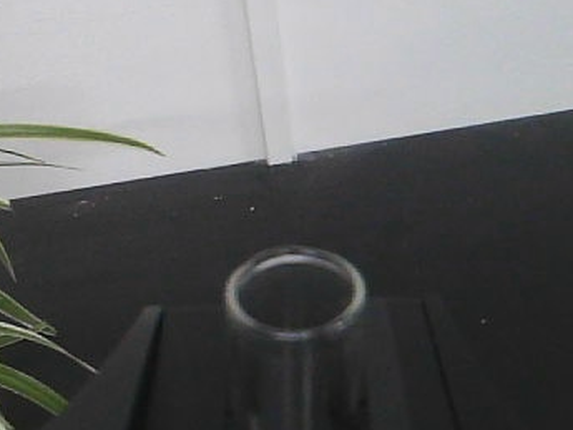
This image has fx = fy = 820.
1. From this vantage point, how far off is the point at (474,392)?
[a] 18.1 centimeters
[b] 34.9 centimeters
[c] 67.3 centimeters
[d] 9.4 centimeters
[d]
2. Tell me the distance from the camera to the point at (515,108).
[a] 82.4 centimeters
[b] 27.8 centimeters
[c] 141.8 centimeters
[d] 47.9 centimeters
[a]
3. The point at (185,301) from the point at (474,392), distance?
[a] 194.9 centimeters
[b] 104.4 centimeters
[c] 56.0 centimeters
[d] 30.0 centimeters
[c]
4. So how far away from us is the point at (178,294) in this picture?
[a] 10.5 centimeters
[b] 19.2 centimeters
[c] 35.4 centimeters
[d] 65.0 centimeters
[d]
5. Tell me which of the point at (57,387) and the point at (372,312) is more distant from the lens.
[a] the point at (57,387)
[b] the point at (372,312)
[a]
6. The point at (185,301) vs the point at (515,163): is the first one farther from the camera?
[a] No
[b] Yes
[a]
